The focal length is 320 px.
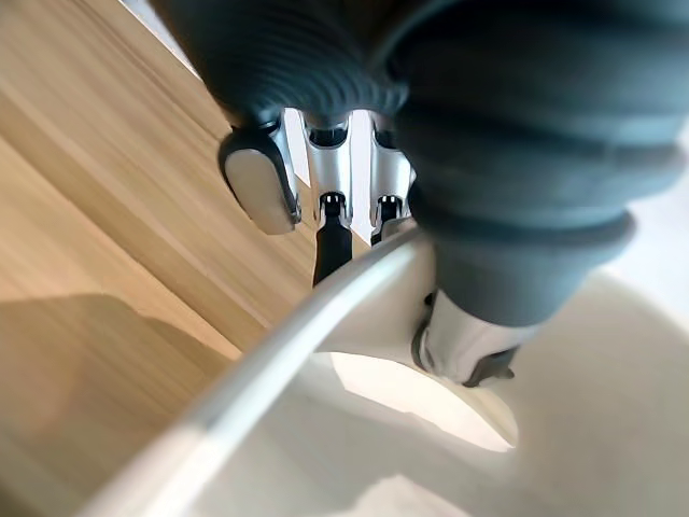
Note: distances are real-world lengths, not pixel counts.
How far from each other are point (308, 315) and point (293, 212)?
0.049 metres

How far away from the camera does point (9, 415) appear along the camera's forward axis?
0.268ft

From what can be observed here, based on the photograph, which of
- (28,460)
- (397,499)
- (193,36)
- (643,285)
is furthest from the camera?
(643,285)

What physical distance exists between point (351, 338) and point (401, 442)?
66 millimetres

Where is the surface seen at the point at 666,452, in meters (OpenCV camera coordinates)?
(0.122, 0.072, 0.125)

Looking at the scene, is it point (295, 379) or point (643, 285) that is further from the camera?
point (643, 285)

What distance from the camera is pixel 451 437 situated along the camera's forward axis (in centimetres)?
14.5

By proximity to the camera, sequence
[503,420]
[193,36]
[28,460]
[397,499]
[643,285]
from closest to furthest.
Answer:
1. [193,36]
2. [28,460]
3. [397,499]
4. [503,420]
5. [643,285]

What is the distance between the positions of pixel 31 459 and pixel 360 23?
125 millimetres

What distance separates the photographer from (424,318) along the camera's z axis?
0.090 metres

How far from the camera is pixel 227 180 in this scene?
90 millimetres

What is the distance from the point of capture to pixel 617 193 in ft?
0.164

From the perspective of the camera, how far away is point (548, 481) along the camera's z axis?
136 millimetres

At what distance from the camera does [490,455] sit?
0.475 ft

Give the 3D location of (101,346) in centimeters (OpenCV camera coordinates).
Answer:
(-7.5, 2.3, 9.6)

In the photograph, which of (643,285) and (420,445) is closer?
(420,445)

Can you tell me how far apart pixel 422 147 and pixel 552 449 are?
14.8cm

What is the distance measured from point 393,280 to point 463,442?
0.109m

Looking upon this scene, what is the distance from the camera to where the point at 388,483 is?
0.123m

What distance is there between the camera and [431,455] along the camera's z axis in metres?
0.139

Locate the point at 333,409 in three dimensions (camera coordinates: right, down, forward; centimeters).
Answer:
(-0.8, 5.7, 12.9)

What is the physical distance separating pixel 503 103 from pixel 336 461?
0.413 ft

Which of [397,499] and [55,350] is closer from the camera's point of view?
[55,350]
